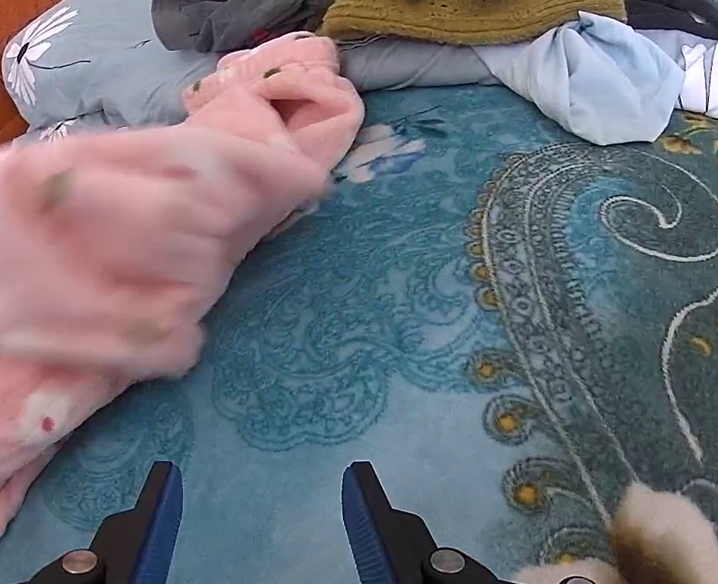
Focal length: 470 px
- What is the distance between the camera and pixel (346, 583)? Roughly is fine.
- 14cm
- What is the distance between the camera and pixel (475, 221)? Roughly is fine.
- 25cm
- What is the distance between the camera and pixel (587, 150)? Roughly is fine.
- 26cm
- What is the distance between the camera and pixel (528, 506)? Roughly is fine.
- 14cm
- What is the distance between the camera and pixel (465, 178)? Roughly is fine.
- 28cm
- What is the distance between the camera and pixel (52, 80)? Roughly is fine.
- 63cm
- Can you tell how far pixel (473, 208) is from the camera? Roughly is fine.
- 26cm
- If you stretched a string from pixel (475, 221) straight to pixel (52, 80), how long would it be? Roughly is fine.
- 77cm
